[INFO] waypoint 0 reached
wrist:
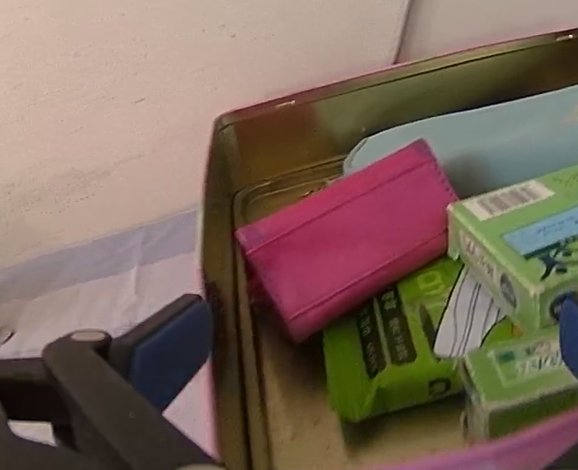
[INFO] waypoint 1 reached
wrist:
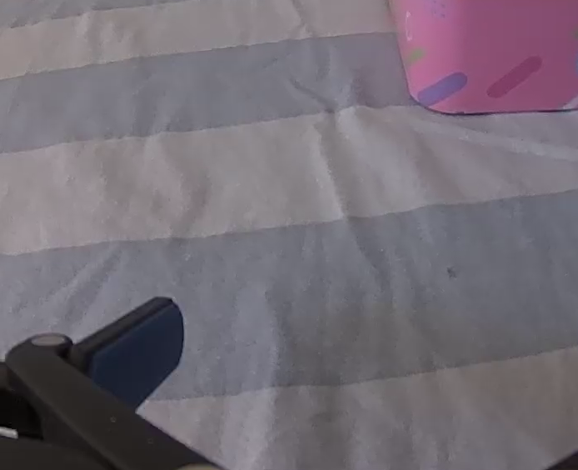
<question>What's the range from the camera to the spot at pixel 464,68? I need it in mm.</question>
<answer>215mm</answer>
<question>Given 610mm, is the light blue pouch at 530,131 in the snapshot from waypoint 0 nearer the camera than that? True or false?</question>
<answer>True</answer>
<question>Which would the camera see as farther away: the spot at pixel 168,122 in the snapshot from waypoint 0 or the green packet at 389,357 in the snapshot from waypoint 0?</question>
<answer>The spot at pixel 168,122 in the snapshot from waypoint 0</answer>
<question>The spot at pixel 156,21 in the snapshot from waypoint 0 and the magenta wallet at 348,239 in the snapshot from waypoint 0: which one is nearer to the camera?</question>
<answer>The magenta wallet at 348,239 in the snapshot from waypoint 0</answer>
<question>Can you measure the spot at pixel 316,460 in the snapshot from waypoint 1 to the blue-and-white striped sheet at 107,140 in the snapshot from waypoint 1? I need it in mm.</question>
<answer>154mm</answer>
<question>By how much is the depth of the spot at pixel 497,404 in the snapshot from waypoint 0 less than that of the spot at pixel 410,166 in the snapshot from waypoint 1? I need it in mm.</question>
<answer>47mm</answer>
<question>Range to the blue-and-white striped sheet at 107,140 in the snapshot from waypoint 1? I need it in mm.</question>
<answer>243mm</answer>
